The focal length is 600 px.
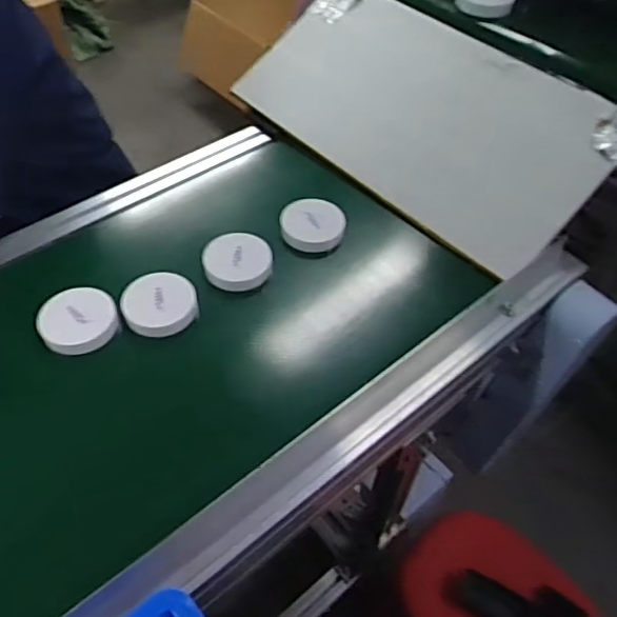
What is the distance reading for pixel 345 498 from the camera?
1.01 metres

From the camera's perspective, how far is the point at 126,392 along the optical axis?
0.71 metres

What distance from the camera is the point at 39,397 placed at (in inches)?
28.07

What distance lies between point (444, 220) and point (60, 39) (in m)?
1.99

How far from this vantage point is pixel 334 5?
0.93 m

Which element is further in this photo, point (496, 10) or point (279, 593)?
point (279, 593)

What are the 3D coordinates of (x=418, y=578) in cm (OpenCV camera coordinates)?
(17.1, 42.0, 92.8)

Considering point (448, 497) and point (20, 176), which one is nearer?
point (20, 176)

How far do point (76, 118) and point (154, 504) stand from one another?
54.8 centimetres

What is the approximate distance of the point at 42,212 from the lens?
2.600ft

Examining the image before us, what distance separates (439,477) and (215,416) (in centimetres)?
49.3

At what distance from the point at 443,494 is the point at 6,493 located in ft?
2.35

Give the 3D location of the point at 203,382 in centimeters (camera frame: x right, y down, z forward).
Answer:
(-12.7, 9.0, 72.4)

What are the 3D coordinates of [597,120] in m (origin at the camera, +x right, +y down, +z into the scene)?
(0.348, -0.226, 0.718)

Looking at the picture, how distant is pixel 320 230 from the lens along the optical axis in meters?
0.74

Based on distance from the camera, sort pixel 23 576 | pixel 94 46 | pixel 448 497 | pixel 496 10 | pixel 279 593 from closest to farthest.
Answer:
pixel 23 576 < pixel 496 10 < pixel 448 497 < pixel 279 593 < pixel 94 46

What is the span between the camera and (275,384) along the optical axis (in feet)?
2.36

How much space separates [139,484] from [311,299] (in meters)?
0.30

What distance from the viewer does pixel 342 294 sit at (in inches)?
28.95

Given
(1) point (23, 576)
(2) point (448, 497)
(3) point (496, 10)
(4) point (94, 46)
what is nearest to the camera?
(1) point (23, 576)

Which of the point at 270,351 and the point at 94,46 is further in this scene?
the point at 94,46

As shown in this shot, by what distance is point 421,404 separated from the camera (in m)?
0.57

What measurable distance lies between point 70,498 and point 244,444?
0.22 metres
